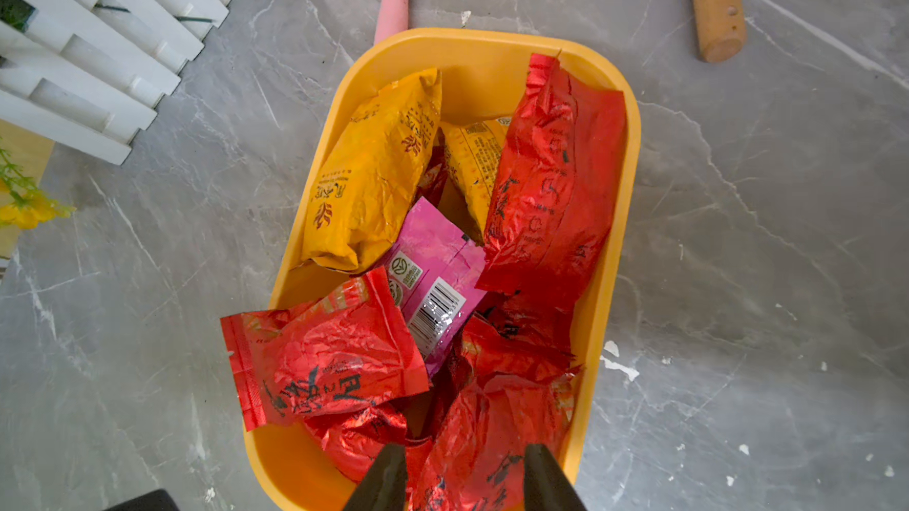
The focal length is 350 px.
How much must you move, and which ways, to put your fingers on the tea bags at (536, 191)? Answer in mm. right 30 millimeters, up 51 millimeters, forward 73 millimeters
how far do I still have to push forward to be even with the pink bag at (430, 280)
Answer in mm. 81 millimeters
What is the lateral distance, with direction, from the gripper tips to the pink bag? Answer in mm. left 14 millimeters
